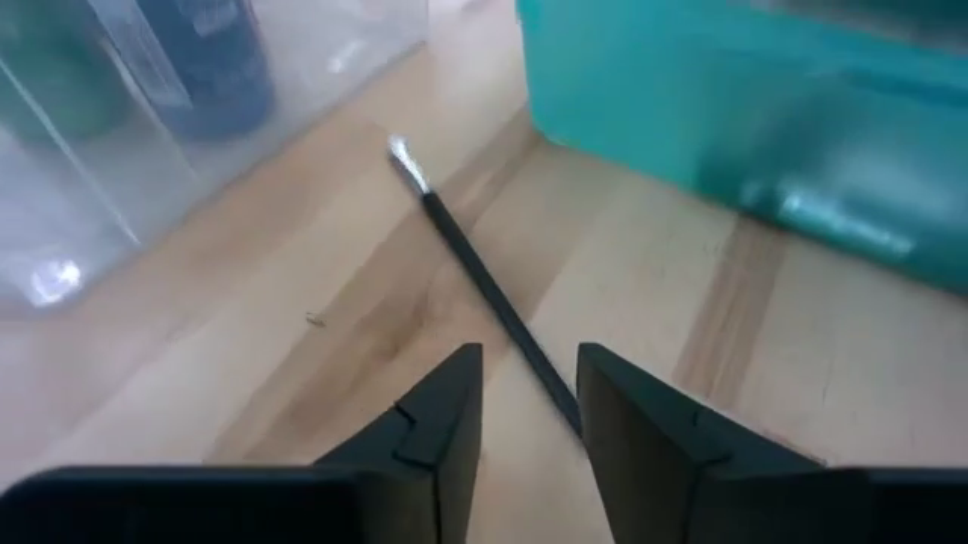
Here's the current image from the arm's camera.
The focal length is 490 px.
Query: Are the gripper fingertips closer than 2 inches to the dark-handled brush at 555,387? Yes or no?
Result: Yes.
